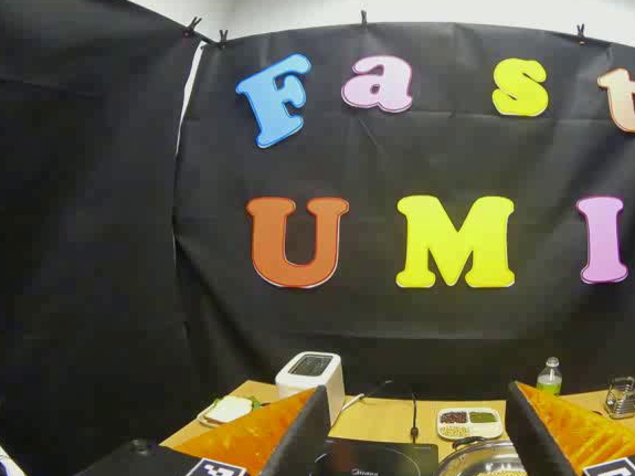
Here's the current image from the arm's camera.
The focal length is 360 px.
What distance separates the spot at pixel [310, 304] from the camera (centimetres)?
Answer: 97.8
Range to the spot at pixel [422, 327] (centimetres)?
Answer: 88.9
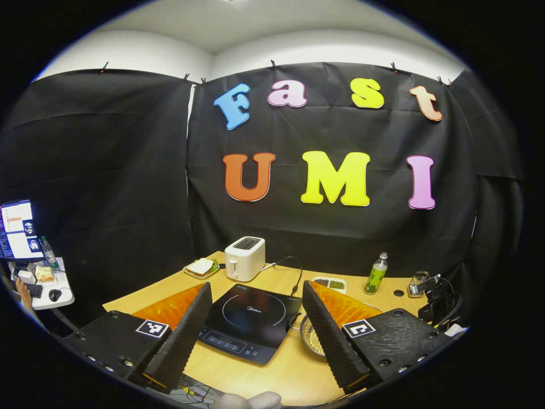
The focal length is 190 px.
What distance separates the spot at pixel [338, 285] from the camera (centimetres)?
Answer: 63.7
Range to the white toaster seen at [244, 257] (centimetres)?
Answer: 67.2
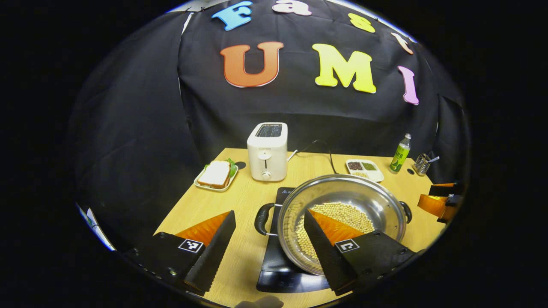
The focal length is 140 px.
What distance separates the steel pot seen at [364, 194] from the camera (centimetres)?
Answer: 27.4
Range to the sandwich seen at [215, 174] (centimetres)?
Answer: 42.0
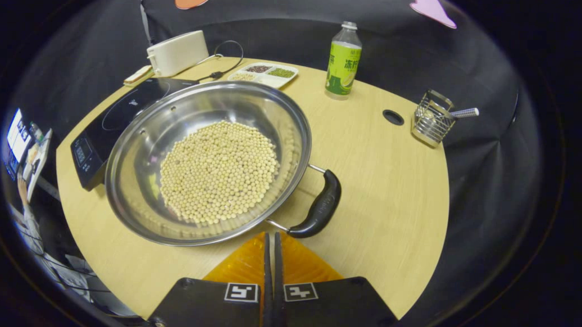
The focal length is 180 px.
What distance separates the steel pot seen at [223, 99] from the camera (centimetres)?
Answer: 25.7
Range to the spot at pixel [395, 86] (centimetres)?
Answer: 51.3
